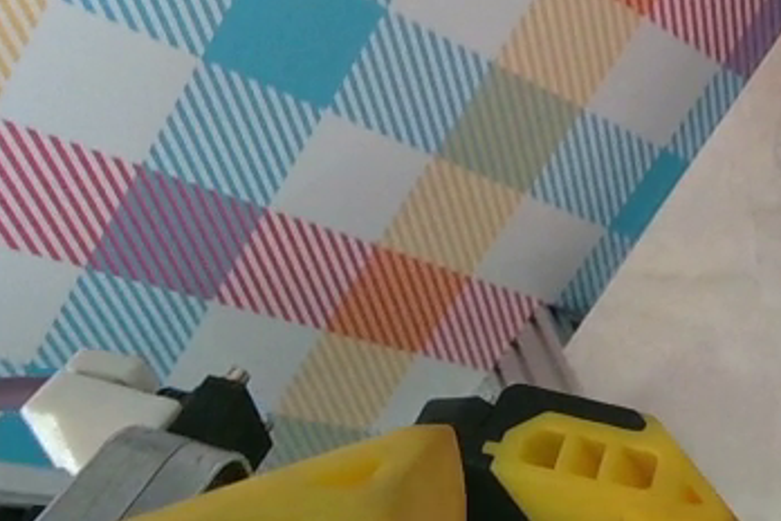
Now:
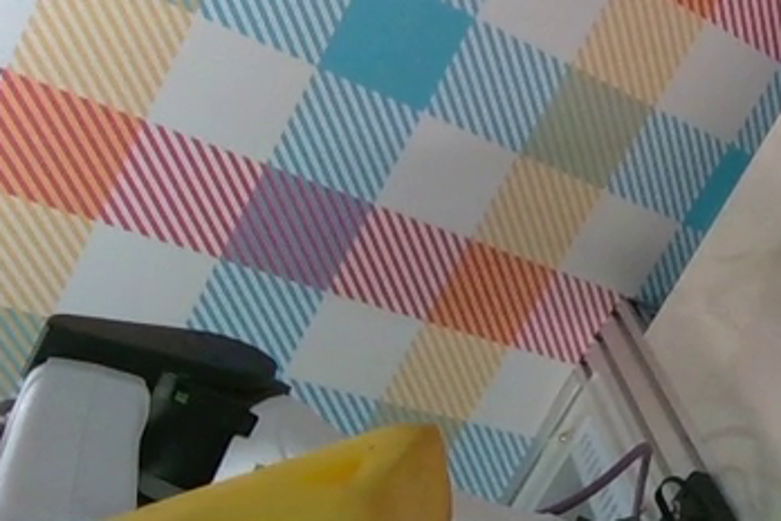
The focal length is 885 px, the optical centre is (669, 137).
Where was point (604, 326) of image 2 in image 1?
[521, 334]
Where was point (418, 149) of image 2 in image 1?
[319, 149]
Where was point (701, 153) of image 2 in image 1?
[632, 158]
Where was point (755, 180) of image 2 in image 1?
[689, 194]
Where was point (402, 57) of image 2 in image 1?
[302, 50]
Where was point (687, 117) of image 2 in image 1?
[619, 120]
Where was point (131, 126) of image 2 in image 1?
out of view
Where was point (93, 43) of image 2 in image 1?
out of view
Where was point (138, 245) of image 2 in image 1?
out of view
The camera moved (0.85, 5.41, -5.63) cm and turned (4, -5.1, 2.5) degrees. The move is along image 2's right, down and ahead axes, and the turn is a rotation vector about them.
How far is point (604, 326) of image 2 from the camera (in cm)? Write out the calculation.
In image 1: (521, 334)
Lens distortion: small
Corrected for the turn = (521, 334) rotated by (-4, 5.1, -2.5) degrees = (609, 402)
Shift in y = 402 - 326 = 76 px
Pixels from centre = 402 - 137 = 265 px
Depth = (focal length * move down - pixels from centre * move ahead) / shift = (885 * 5.41 - 265 * (-5.63)) / 76 = (4787.85 - (-1491.95)) / 76 = 6279.8 / 76 = 82.6 cm
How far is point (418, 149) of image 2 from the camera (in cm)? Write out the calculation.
In image 1: (319, 149)
Lens distortion: small
Corrected for the turn = (319, 149) rotated by (-4, 5.1, -2.5) degrees = (408, 223)
Shift in y = 223 - 149 = 74 px
Pixels from centre = 223 - 137 = 86 px
Depth = (focal length * move down - pixels from centre * move ahead) / shift = (885 * 5.41 - 86 * (-5.63)) / 74 = (4787.85 - (-484.18)) / 74 = 5272.03 / 74 = 71.2 cm
